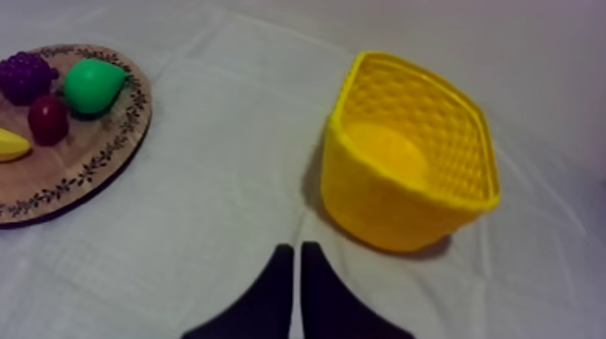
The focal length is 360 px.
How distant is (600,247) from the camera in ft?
1.606

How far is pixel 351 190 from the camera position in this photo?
313 millimetres

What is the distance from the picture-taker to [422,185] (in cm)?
43.9

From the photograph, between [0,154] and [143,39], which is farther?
[143,39]

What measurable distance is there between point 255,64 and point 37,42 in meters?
0.359

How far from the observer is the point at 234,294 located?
285mm

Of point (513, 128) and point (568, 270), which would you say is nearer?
point (568, 270)

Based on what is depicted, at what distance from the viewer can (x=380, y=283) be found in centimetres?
33.3

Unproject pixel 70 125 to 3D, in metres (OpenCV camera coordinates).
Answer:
(-0.265, -0.050, 0.348)

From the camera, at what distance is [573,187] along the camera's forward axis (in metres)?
0.576

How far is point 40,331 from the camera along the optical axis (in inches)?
8.16

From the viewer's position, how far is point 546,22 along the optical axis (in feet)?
1.625

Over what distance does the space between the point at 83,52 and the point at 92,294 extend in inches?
13.86

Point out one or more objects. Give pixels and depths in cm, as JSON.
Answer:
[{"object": "yellow basket", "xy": [407, 154], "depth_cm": 46.7}, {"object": "green pear", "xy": [94, 84], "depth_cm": 33.9}, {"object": "round wooden board", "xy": [101, 154], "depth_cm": 32.7}, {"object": "small red fruit", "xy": [47, 118], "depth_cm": 30.4}, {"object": "banana", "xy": [4, 145], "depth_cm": 27.7}]

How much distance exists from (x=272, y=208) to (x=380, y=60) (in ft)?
0.706

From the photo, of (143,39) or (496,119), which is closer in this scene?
(143,39)

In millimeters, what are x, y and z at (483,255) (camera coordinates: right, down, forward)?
(222, 106, 395)

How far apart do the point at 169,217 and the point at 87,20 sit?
0.416 m
